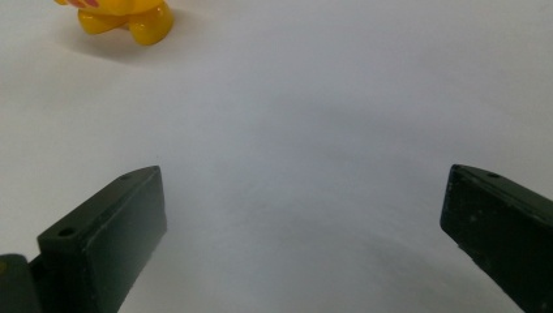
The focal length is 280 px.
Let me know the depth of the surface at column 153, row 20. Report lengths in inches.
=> 9
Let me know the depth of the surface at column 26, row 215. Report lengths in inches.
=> 6
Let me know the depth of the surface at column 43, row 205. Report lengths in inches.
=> 6
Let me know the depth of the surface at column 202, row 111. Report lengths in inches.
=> 7
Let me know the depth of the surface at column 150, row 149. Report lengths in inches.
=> 7
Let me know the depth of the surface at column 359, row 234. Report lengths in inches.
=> 5
